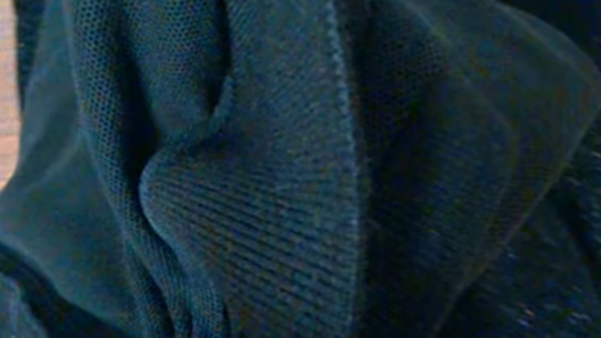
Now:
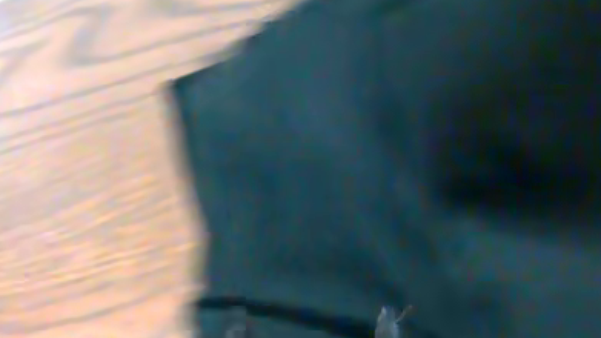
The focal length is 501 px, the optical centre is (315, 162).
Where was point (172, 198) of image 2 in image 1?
[3, 125]
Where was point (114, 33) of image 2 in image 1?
out of view
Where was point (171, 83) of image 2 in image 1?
out of view
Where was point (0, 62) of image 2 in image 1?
out of view
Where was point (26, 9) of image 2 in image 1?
out of view
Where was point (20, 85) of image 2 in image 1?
out of view
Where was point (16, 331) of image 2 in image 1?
out of view
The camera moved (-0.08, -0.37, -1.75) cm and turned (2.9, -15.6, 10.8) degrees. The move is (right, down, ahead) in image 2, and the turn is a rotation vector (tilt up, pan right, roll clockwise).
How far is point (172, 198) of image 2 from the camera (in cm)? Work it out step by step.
Match in image 1: (3, 125)
Lens distortion: small
With the camera's turn undone = (3, 125) rotated by (-2.9, 15.6, -10.8) degrees = (169, 194)
Shift in y = 194 - 198 = -4 px, too small to triangulate
Depth ≈ 34.4 cm
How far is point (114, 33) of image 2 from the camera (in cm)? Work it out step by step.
Match in image 1: out of view, so can't triangulate
Depth ≈ 39.1 cm
